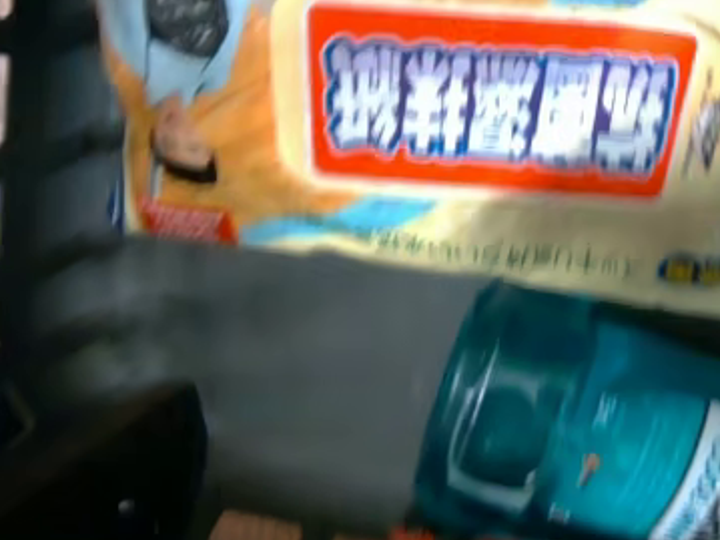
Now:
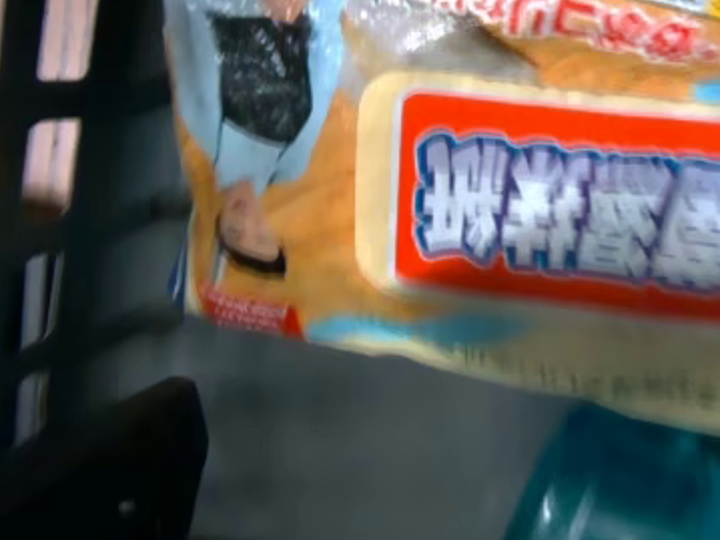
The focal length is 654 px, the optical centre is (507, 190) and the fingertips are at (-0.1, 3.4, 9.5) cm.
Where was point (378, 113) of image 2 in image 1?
[286, 24]
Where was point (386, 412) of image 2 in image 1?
[321, 314]
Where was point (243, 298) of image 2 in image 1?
[180, 209]
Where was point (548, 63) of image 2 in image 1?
out of view
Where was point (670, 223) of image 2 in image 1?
[541, 111]
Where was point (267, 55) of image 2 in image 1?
out of view
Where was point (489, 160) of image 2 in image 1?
[386, 62]
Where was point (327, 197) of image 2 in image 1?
[248, 103]
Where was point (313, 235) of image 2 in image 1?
[239, 139]
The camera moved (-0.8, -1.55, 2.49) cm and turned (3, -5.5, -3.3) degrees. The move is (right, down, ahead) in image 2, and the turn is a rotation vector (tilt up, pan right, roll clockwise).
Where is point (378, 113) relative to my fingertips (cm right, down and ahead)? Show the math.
Match in image 1: (286, 24)
Lens distortion: small
Corrected for the turn = (286, 24) rotated by (-3, 5.5, 3.3) degrees = (365, 54)
Parallax in y = 54 − 113 = -59 px
Pixels from centre = 54 − 190 = -136 px
Depth = (focal length × move down − pixels from centre × move ahead) / parallax = (654 × (-1.55) − (-136) × 2.49) / (-59) = (-1013.7 − (-338.64)) / (-59) = -675.06 / (-59) = 11.4 cm
Right of the camera = (x − centre x) × depth / focal length = (378 − 507) × 11.4 / 654 = -2.2 cm
Down from the camera = (y − centre y) × depth / focal length = (113 − 190) × 11.4 / 654 = -1.3 cm
From the fingertips = (right, down, depth) − fingertips = (-2.2, -1.3, 11.4) − (-0.1, 3.4, 9.5) = (-2.1, -4.7, 1.9) cm
Is that point where the fingertips would close? no
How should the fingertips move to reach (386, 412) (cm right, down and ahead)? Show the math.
Match in image 1: (321, 314)
Lens distortion: small
Corrected for the turn = (321, 314) rotated by (-3, 5.5, 3.3) degrees = (378, 338)
Parallax in y = 338 − 412 = -74 px
Pixels from centre = 338 − 190 = 148 px
Depth = (focal length × move down − pixels from centre × move ahead) / parallax = (654 × (-1.55) − 148 × 2.49) / (-74) = (-1013.7 − 368.52) / (-74) = -1382.22 / (-74) = 18.7 cm
Right of the camera = (x − centre x) × depth / focal length = (386 − 507) × 18.7 / 654 = -3.5 cm
Down from the camera = (y − centre y) × depth / focal length = (412 − 190) × 18.7 / 654 = 6.3 cm
From the fingertips = (right, down, depth) − fingertips = (-3.5, 6.3, 18.7) − (-0.1, 3.4, 9.5) = (-3.4, 2.9, 9.2) cm
Is that point where the fingertips would close? no
